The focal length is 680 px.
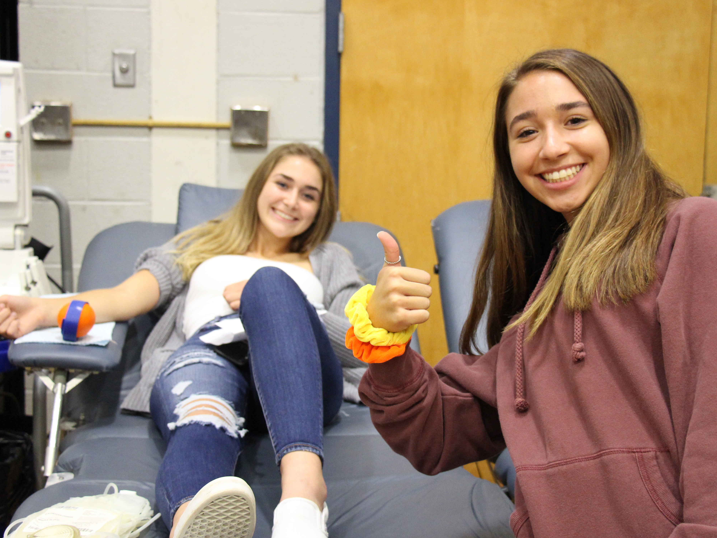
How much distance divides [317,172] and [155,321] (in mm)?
619

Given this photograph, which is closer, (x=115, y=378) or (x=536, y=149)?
(x=536, y=149)

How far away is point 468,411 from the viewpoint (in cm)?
105

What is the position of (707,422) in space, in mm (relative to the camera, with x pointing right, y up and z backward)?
(373, -164, -713)

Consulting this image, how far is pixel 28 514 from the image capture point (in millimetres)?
1129

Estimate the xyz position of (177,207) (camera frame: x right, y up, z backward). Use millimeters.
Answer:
(-605, 206, -2286)

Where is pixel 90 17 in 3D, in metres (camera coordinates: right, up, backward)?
(-0.88, 0.83, -2.27)

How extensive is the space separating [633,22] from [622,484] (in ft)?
6.84

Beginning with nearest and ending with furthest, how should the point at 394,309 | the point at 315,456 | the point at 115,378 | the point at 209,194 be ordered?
1. the point at 394,309
2. the point at 315,456
3. the point at 115,378
4. the point at 209,194

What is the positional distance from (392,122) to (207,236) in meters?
0.84

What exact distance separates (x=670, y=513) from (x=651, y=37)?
2.11 m

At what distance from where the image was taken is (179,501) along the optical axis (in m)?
1.05

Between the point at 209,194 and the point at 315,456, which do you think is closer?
the point at 315,456

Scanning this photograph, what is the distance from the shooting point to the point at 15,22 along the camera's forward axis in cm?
242

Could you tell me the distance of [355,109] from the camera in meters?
2.37

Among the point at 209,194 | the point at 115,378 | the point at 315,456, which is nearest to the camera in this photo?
the point at 315,456

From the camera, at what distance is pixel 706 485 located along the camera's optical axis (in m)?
0.69

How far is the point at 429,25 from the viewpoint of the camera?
2357 mm

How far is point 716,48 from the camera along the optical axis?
2.43 metres

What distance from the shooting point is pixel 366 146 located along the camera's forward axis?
2.40 m

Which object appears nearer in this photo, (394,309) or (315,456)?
(394,309)

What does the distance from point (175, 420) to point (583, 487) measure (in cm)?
80

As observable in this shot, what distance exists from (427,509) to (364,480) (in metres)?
0.17
